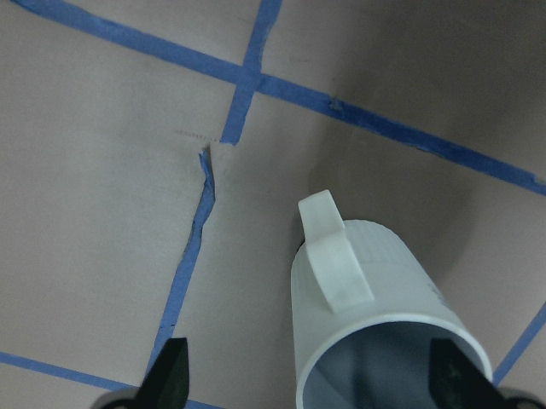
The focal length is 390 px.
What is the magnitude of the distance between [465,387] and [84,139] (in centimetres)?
19.2

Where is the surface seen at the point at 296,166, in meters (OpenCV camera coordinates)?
(0.010, -0.019, 0.204)

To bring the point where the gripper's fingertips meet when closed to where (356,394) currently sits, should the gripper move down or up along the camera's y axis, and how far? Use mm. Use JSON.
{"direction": "down", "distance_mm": 37}

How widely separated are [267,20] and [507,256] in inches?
7.38

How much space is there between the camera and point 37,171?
20.4cm

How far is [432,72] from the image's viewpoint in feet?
0.609

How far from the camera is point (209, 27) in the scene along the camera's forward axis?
0.176 m

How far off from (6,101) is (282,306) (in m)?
0.183

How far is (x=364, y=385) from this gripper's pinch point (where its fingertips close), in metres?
0.061

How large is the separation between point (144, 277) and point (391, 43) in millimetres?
182

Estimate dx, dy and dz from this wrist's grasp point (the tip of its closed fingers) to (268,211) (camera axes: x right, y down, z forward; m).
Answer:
(-0.016, -0.054, 0.054)

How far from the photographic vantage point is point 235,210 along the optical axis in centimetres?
21.4

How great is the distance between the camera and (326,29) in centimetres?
17.7

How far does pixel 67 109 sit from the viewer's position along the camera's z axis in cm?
19.0

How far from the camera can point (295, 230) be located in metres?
0.221

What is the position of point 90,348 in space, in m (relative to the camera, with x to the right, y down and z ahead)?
(-0.121, 0.094, 0.255)

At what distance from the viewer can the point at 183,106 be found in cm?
19.0

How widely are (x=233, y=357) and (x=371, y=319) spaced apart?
14.2cm

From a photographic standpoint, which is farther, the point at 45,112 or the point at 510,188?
the point at 510,188

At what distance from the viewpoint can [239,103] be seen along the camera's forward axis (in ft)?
0.623

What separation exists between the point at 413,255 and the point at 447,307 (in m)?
0.047

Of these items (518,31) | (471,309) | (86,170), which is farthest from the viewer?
(471,309)

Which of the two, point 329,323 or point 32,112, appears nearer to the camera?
point 329,323

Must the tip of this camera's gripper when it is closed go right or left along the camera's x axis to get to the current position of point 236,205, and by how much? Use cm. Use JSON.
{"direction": "left", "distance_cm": 3.3}

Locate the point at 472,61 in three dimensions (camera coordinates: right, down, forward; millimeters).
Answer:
(91, -66, 184)

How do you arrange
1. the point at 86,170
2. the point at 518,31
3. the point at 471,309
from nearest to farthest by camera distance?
the point at 518,31 → the point at 86,170 → the point at 471,309

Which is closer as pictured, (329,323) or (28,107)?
(329,323)
